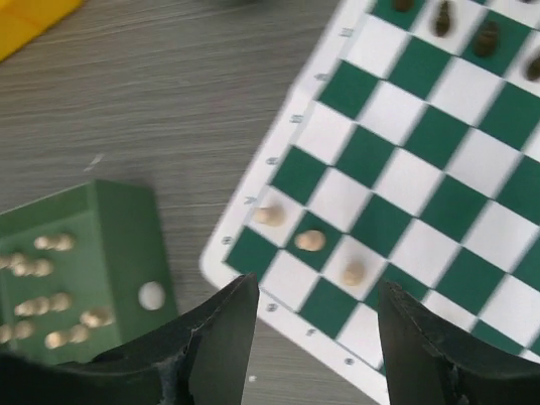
How much do the fingers need to go left or right to get in line with the small cream wooden pawn located at (311, 241)?
0.6cm to the left.
The small cream wooden pawn located at (311, 241) — how far ahead of the fingertips along the approach axis?
A. 10.0cm
B. 7.0cm
A
